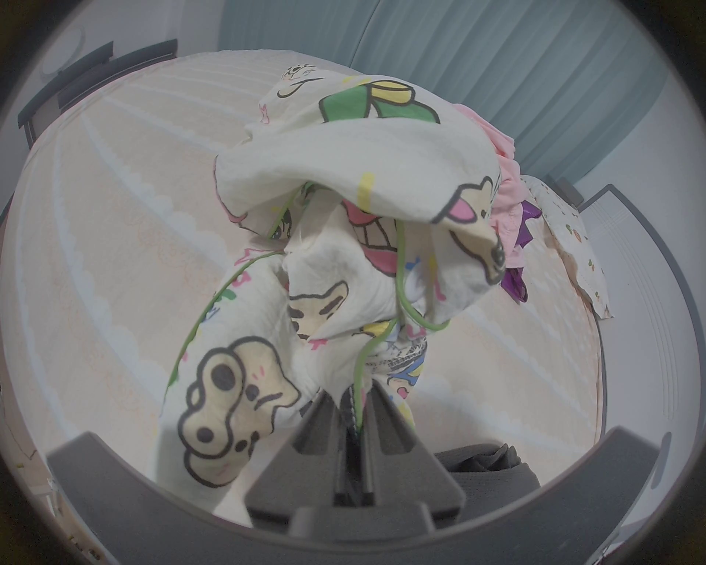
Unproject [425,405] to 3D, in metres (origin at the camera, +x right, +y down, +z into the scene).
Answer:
(0.045, 0.075, 0.099)

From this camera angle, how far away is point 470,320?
5.58 inches

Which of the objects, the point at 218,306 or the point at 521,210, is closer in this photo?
the point at 218,306

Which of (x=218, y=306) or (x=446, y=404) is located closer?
(x=218, y=306)

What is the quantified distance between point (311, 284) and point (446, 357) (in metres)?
0.110

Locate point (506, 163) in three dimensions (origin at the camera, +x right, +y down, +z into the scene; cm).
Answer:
(16.4, -12.7, 14.7)

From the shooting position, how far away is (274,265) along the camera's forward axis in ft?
0.241

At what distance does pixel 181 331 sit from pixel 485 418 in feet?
0.679

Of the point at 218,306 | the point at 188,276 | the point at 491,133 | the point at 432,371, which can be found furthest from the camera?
the point at 491,133

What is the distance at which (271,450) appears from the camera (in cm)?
6.6

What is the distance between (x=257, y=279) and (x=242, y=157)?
0.043m

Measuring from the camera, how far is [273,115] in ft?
0.285

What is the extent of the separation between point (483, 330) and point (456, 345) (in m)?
0.041

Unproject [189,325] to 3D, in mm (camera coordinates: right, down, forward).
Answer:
(-83, 22, 78)

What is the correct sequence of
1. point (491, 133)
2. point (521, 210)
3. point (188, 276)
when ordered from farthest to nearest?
point (521, 210) > point (491, 133) > point (188, 276)

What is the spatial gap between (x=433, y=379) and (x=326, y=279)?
3.91 inches

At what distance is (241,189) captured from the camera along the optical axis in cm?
5.4

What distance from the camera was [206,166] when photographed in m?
0.120

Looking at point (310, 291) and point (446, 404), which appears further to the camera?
point (446, 404)

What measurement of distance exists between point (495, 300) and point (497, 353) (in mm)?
55

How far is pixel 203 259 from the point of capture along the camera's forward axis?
0.094 m

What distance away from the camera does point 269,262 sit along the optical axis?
7.3 centimetres

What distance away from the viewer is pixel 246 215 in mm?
76
